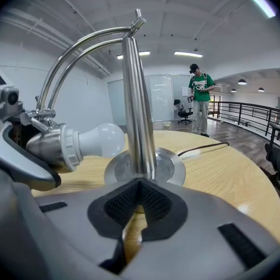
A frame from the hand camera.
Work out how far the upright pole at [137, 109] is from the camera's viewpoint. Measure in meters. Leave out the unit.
0.10

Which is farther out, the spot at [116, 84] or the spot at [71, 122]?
spot at [116, 84]

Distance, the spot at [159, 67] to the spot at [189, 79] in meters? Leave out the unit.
1.71

